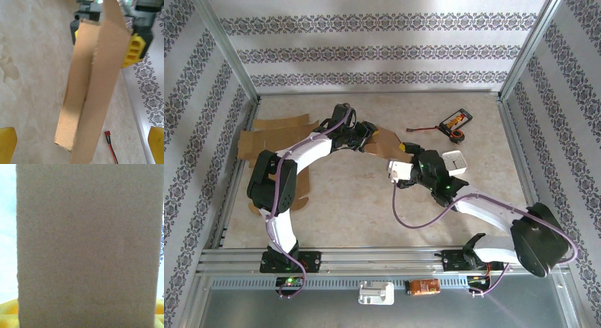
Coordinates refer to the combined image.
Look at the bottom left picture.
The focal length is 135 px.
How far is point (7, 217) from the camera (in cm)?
14.1
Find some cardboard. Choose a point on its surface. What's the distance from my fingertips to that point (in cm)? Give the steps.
Where the fingertips would meet: pixel (87, 296), depth ≈ 9.4 cm
Cardboard: pixel (88, 246), depth ≈ 5.0 cm
Ahead = object depth - fingertip depth = 5.0 - 9.4 = -4.4 cm
Right of the fingertips ≈ 0.0 cm
Down from the fingertips ≈ -3.5 cm
Distance = sqrt(ahead^2 + right^2 + down^2) = sqrt((-4.4)^2 + 0.0^2 + (-3.5)^2) = 5.6 cm
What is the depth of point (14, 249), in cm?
16.1
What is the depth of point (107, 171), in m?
0.048
